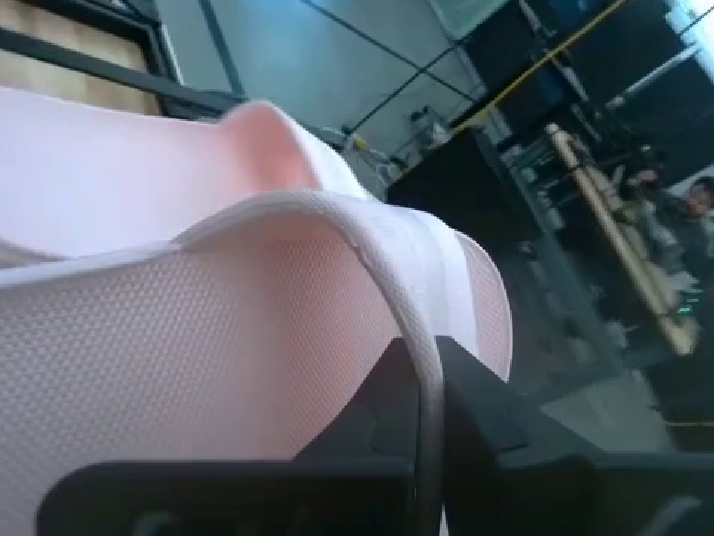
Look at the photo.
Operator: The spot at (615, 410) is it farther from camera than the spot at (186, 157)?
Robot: yes
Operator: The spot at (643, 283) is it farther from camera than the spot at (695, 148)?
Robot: no
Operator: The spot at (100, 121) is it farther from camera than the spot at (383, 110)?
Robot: no
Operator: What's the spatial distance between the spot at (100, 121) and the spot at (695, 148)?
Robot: 4.1 m
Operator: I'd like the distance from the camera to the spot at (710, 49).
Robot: 3.2 m
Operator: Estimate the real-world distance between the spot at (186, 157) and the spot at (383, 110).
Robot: 2.9 m
